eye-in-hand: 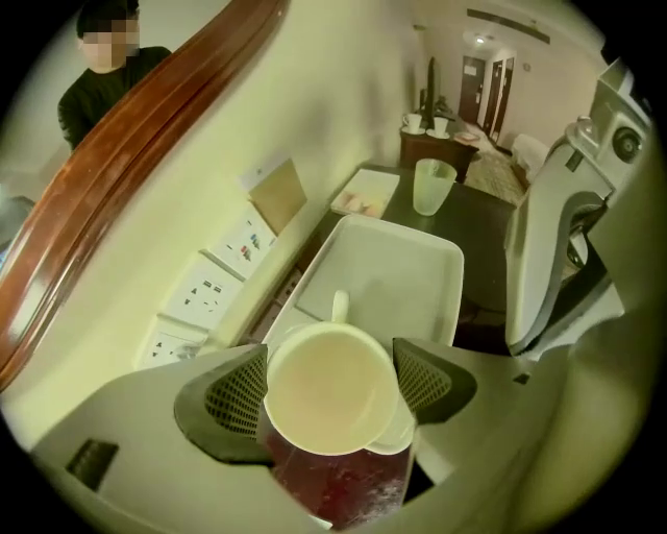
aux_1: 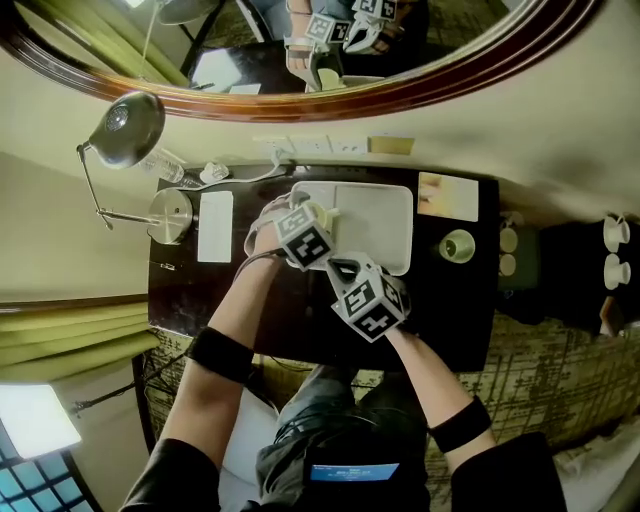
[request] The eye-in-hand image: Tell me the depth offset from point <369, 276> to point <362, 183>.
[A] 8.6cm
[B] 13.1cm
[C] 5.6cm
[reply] [B]
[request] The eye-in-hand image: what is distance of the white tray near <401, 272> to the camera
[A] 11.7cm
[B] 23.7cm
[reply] [B]
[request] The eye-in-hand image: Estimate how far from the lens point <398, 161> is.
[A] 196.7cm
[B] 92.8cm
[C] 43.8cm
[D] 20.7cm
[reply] [B]
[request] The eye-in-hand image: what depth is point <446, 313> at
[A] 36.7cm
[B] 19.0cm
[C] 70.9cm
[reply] [B]
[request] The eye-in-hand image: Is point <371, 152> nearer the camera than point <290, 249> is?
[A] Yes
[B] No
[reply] [B]
